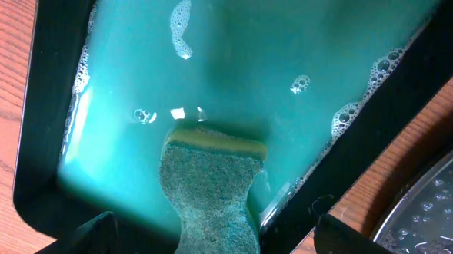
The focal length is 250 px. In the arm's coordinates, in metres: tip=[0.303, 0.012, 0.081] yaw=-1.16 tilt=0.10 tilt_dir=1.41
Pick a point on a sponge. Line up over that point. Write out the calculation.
Sponge: pixel (211, 161)
Spot straight below the gripper: (224, 153)
Error right in the picture ≈ -0.007 m
Error up in the picture ≈ -0.006 m
Picture right, in the arm's axes = (cos(yaw), sin(yaw)) = (cos(-1.16), sin(-1.16)) = (0.399, -0.917)
Picture up, in the arm's axes = (-sin(yaw), cos(yaw)) = (0.917, 0.399)
Move = error right × picture right + error up × picture up = -0.007 × (0.399, -0.917) + (-0.006) × (0.917, 0.399) = (-0.008, 0.004) m
New position = tip + move = (0.303, 0.012) + (-0.008, 0.004) = (0.295, 0.016) m
Distance to move = √((-0.008)² + 0.004²) = 0.009 m
Already lined up (within 0.02 m)? 0.009 < 0.02, so yes
